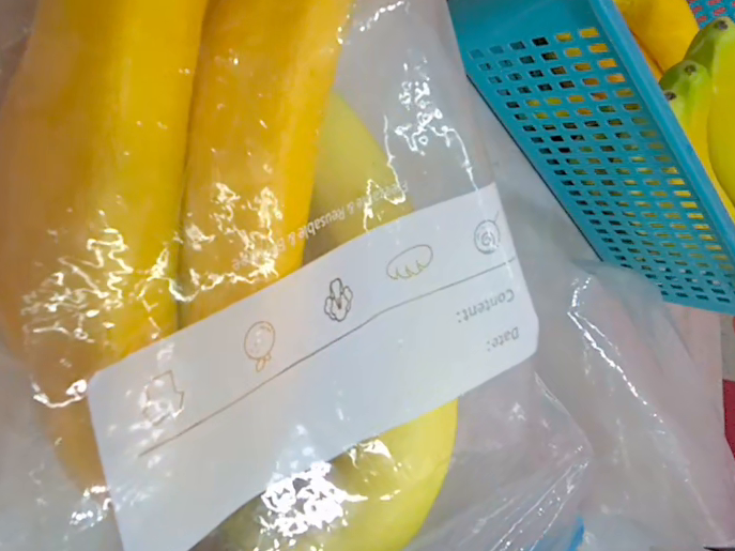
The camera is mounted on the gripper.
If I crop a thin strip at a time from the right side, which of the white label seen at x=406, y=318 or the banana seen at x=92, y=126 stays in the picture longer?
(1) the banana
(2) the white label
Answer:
1
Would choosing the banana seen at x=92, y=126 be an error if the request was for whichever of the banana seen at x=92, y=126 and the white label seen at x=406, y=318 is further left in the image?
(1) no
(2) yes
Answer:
1
